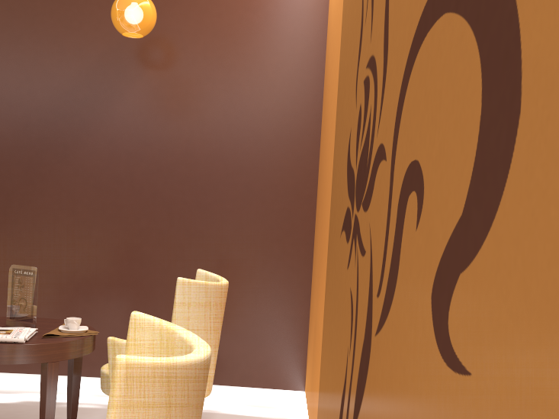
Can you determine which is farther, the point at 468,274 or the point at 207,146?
the point at 207,146

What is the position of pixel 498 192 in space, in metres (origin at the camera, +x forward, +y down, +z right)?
(0.76, -0.02, 0.24)

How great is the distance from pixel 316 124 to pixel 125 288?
1860mm

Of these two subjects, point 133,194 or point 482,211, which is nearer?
point 482,211

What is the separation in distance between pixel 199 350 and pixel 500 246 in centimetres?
109

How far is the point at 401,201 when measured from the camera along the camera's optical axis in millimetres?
1378

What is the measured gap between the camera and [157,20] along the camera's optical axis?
16.4 ft

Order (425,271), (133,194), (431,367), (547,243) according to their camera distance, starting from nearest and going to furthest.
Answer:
(547,243)
(431,367)
(425,271)
(133,194)

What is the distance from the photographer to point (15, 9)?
492 cm

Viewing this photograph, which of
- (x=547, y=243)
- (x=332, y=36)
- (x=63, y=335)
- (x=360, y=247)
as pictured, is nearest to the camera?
(x=547, y=243)

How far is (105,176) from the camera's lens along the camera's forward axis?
16.3ft

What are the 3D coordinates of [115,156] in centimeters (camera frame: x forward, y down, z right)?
(497, -39, -121)

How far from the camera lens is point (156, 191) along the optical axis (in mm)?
4982

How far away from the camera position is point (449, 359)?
0.92m

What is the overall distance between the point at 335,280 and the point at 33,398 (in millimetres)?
2785

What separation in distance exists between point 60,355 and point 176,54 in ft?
8.49

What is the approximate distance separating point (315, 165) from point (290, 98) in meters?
0.53

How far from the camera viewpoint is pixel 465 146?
0.91m

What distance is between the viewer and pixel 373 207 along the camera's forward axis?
181 cm

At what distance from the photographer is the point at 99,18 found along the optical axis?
499 centimetres

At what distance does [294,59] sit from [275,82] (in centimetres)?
22

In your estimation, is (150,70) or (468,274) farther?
(150,70)

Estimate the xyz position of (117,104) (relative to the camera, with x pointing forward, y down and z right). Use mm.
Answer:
(4982, -779, -1203)
